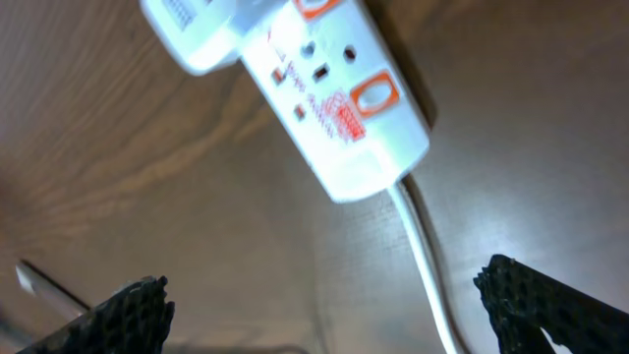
If the jaws kept going straight ahead, would they pass within 30 mm of the white adapter at (307,43)? Answer: no
In the direction the gripper is pointing, how far off is the white adapter at (307,43)? Answer: 98 mm
